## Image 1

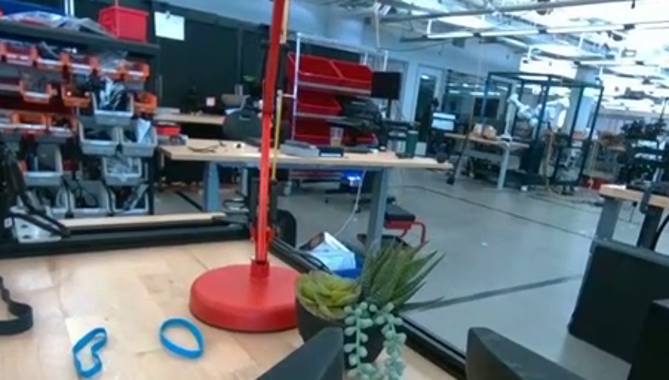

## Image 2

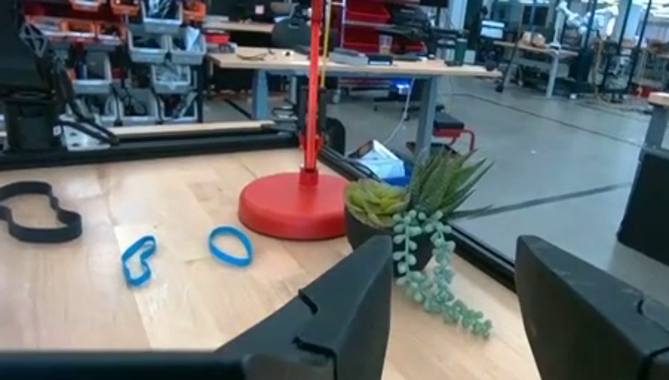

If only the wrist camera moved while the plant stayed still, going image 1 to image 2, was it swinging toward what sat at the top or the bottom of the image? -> the bottom
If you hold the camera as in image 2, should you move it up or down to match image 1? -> up
